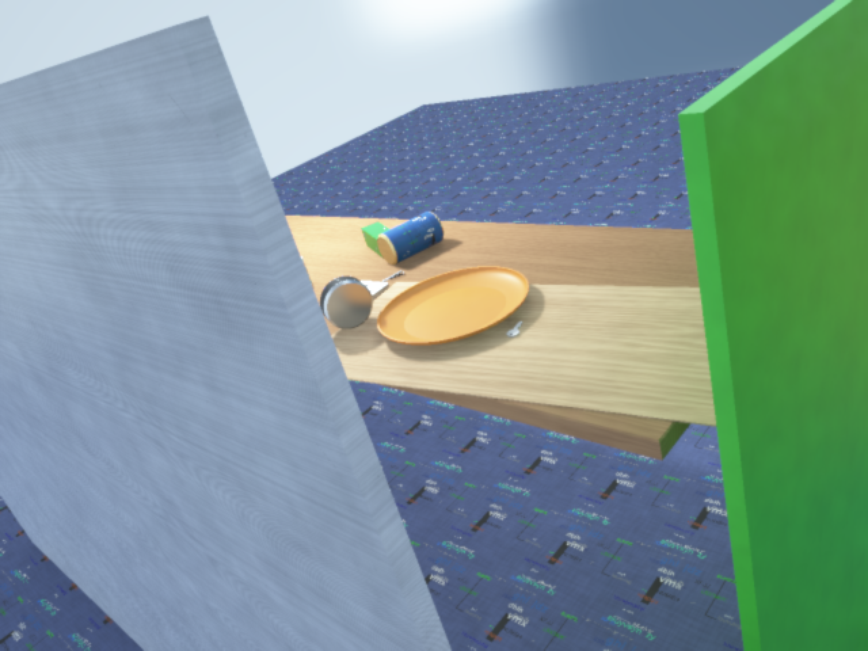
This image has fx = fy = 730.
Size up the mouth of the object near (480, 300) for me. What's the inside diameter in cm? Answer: 24.3
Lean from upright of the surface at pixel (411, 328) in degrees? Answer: 88
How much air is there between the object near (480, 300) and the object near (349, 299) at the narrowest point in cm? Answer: 2.0
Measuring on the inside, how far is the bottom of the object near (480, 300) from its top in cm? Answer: 1.8
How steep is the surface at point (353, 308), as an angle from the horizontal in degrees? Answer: 90
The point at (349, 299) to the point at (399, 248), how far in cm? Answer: 24.4
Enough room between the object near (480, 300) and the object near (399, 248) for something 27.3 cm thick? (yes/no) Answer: No.
